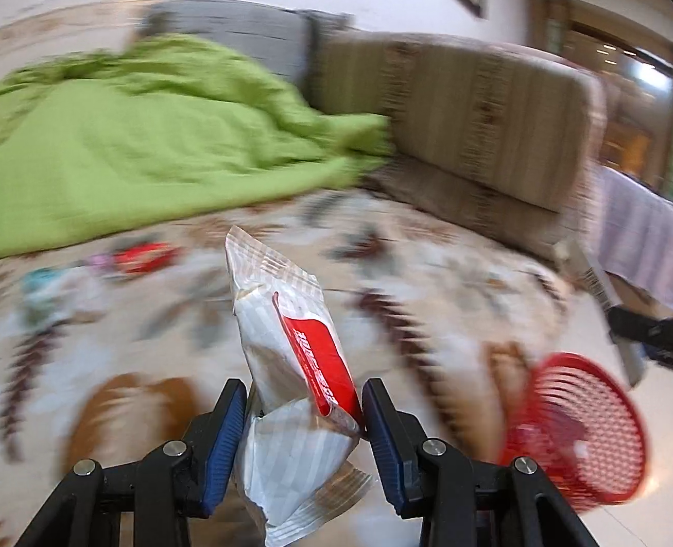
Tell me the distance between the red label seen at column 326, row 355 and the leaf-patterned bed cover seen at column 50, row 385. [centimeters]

Roughly 26.5 centimetres

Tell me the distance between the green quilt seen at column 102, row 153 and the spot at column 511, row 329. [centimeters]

Roughly 74.5 centimetres

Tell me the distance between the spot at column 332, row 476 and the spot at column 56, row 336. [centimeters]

Roughly 32.2 centimetres

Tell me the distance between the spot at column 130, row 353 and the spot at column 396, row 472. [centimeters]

Roughly 27.5 centimetres

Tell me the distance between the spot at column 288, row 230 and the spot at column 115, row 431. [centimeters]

Roughly 40.6 centimetres

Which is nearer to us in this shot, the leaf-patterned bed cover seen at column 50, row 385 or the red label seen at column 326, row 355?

The red label

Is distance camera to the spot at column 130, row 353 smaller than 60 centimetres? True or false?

True

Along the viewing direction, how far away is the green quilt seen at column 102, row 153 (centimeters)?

Roughly 45.3 centimetres

